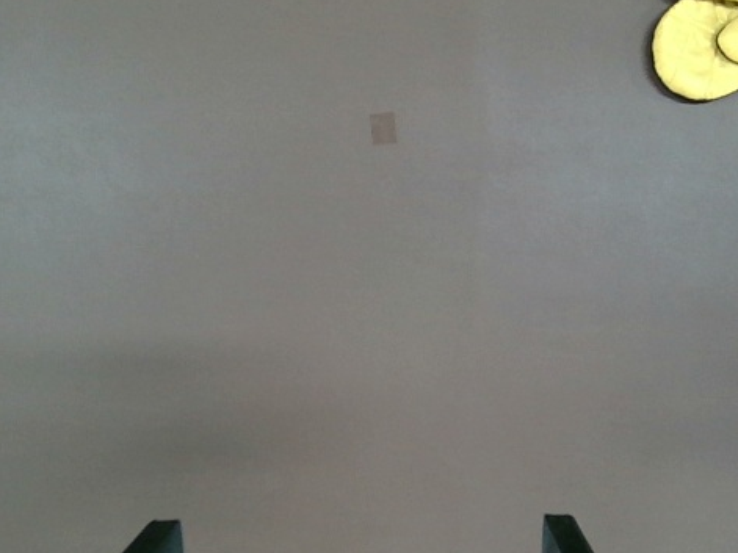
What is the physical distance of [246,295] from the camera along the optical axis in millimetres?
608

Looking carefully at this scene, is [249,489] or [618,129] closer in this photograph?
[618,129]

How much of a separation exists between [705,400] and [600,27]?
1.270 feet

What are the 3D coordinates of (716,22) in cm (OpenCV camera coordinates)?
(33.0, -24.1, 56.2)

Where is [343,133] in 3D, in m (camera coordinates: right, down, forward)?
(-0.024, -0.137, 0.595)

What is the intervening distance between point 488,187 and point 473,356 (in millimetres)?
168

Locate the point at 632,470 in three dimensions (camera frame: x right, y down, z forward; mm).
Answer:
(272, 201, 604)

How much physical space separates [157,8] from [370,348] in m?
0.384

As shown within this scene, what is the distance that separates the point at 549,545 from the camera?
13.7cm

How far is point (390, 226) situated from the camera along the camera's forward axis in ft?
1.961

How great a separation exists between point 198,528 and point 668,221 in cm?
57.0

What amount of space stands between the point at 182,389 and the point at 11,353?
174mm

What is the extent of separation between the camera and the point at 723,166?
58.2 cm

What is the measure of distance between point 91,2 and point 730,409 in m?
0.749

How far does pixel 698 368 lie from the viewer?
1.952 feet

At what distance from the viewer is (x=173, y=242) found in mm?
609

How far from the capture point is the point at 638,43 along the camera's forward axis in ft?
1.897

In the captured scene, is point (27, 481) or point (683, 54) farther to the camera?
point (27, 481)

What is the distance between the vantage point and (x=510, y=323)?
1.966 feet

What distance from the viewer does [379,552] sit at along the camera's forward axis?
24.43 inches
